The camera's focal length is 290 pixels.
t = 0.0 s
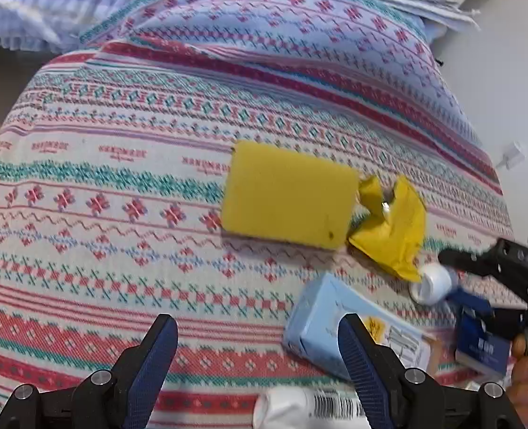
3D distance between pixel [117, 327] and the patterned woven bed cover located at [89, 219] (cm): 8
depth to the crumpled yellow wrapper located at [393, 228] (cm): 24
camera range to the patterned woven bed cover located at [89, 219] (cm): 18
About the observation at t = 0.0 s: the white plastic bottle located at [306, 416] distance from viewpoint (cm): 14
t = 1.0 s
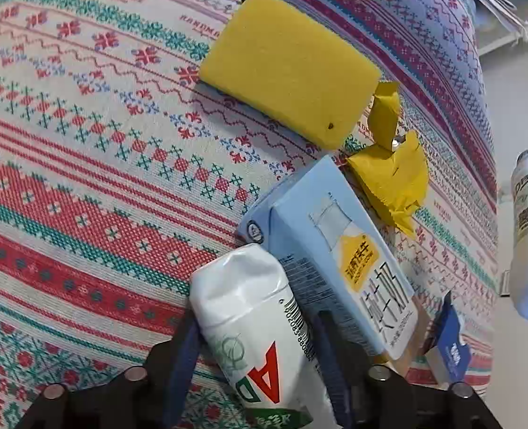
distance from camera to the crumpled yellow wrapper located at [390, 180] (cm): 20
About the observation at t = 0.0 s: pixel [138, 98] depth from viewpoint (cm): 25
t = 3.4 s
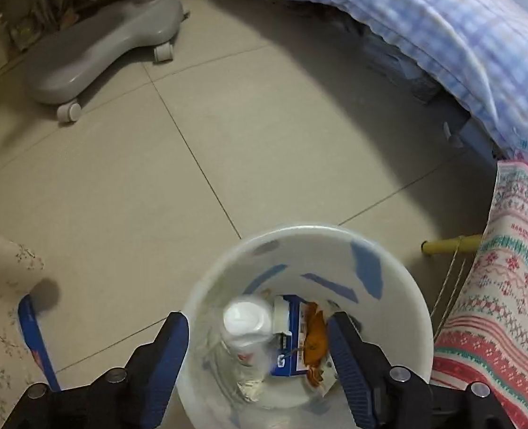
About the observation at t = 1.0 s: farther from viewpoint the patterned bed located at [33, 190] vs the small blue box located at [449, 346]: small blue box
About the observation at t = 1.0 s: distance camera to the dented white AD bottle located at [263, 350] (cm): 10
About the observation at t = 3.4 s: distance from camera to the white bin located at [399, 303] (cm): 21
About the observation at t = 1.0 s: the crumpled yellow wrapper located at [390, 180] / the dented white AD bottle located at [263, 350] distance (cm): 16
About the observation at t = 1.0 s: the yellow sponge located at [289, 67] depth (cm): 14
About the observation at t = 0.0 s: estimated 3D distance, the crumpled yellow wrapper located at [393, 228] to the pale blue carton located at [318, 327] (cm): 13
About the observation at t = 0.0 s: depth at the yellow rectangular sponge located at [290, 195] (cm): 19
